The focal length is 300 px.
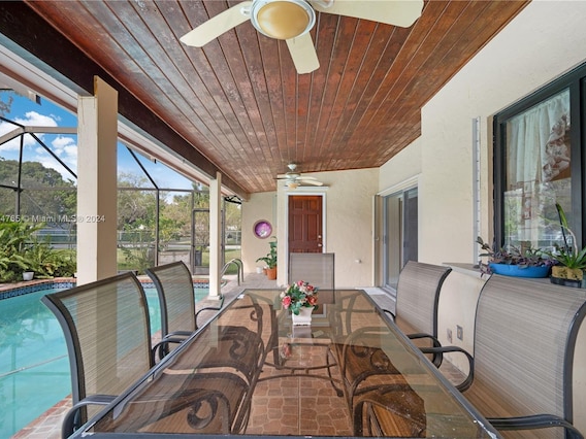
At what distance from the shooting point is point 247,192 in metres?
9.20

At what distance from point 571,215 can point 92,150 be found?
3020 millimetres

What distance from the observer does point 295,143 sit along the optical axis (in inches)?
167

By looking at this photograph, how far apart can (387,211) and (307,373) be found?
17.2 feet

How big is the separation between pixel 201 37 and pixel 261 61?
31.6 inches

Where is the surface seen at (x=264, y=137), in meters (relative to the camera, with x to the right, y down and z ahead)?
(-0.37, -1.08, 3.91)

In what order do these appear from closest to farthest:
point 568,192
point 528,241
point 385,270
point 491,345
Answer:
point 491,345, point 568,192, point 528,241, point 385,270

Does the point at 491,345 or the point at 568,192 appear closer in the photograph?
the point at 491,345

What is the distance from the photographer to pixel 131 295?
162 centimetres

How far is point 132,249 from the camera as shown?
834 cm

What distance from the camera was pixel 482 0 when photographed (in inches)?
64.7

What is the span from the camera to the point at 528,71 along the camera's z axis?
1.83 metres

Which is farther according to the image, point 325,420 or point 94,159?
point 94,159

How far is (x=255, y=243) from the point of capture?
31.2 feet

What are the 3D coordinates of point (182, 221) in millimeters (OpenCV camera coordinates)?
(-3206, 44, 8754)

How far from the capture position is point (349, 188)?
644cm

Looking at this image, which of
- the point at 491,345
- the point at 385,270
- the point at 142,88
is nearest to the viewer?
the point at 491,345

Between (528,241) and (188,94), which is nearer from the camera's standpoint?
(528,241)

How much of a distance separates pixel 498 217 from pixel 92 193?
3001 mm

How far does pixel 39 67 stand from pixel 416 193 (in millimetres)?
4747

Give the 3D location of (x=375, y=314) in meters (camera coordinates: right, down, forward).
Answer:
(0.58, 0.67, 2.08)

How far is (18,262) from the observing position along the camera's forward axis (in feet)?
21.1

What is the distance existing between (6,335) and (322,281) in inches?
171
